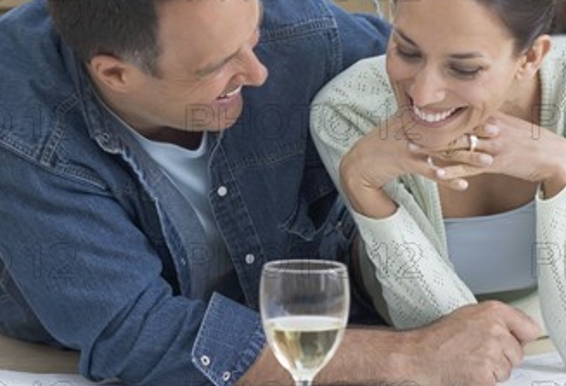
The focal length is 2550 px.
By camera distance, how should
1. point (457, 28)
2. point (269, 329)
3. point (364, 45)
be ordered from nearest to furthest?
point (269, 329) → point (457, 28) → point (364, 45)

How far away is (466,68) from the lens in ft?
7.86

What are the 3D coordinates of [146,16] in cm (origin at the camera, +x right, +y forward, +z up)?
(-13, 249, 17)

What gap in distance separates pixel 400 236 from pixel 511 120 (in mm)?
183

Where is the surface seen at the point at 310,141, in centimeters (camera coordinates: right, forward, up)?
(3, 287, 6)

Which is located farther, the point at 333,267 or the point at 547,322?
the point at 547,322

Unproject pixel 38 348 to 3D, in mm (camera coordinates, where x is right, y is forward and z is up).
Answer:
(-284, 2982, -181)

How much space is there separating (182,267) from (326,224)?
0.78 feet

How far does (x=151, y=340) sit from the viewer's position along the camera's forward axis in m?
2.48

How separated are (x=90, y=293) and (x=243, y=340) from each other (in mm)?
155

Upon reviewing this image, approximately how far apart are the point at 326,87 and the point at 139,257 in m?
0.33

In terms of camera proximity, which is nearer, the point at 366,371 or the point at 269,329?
the point at 269,329

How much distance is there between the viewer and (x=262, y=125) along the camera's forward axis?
2.79m

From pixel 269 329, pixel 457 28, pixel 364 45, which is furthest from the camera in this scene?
pixel 364 45

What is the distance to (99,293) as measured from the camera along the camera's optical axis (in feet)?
8.15

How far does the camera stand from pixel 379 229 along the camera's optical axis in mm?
2574

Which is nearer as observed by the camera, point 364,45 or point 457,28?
point 457,28

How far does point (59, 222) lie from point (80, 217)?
0.08ft

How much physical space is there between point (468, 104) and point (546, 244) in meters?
0.21

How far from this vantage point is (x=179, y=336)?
2.48 m

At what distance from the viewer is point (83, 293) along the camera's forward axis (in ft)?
8.15

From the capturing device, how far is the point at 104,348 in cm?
250

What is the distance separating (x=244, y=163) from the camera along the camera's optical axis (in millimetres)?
2765
